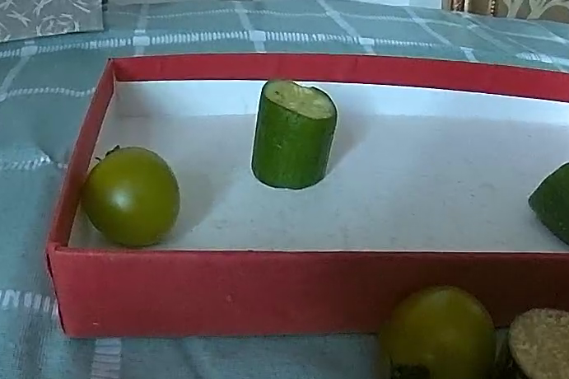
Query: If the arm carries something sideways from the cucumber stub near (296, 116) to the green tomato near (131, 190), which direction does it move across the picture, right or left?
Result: left
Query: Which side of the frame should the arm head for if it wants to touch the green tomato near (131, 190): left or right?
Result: left
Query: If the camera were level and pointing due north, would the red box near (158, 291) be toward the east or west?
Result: west
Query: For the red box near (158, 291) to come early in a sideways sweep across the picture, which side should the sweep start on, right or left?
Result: left
